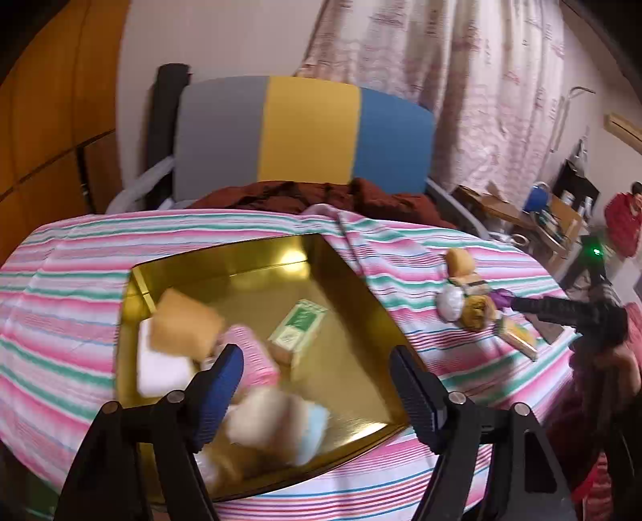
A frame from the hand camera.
Operator: Quick check: how far is the point @ (257,353) from the gold tray @ (361,289)?
Robot: About 0.140 m
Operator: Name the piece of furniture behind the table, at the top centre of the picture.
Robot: A chair
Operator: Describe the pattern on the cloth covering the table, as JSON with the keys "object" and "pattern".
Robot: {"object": "tablecloth", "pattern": "stripes"}
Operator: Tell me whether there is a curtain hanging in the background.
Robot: Yes, there is.
